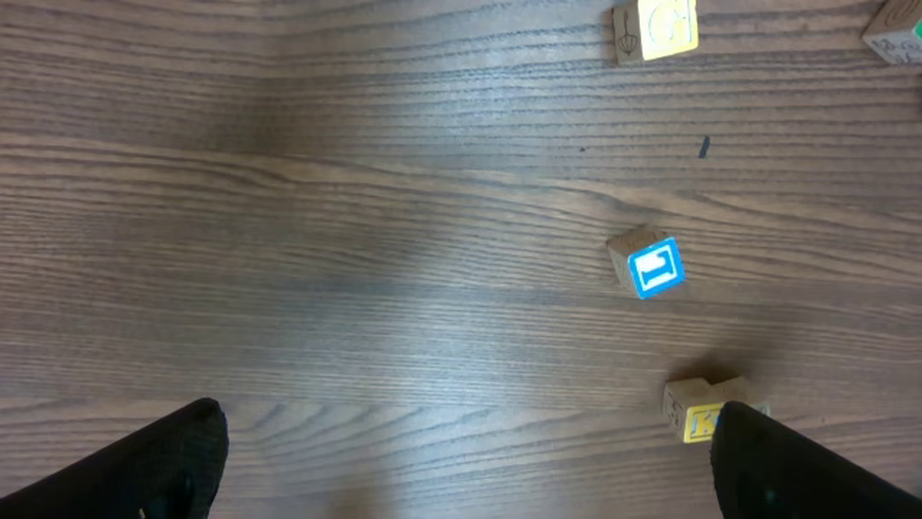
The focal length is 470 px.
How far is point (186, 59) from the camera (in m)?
0.240
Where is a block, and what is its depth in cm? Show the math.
Location: (654, 23)
Edge pixels: (615, 33), (697, 26)
Span in pixels = √((697 - 615)² + (33 - 26)²) = 82 px
True span ≈ 4.0 cm
Distance from the camera = focal length · true span / span in pixels = 470 · 4.0 / 82 = 22.9 cm
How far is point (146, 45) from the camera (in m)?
0.236
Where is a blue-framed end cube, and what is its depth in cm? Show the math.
Location: (654, 264)
Edge pixels: (632, 276), (680, 260)
Span in pixels = √((680 - 632)² + (276 - 260)²) = 51 px
True span ≈ 3.0 cm
Distance from the camera = focal length · true span / span in pixels = 470 · 3.0 / 51 = 27.6 cm
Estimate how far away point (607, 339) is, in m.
0.323
